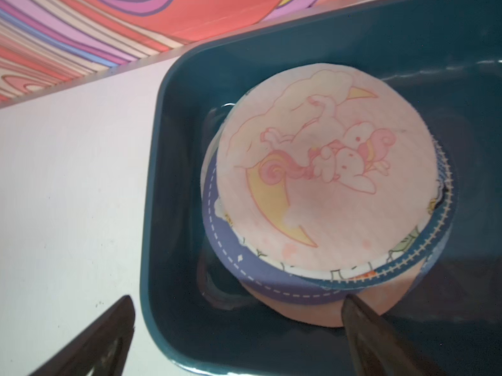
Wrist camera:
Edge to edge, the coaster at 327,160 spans 180mm.
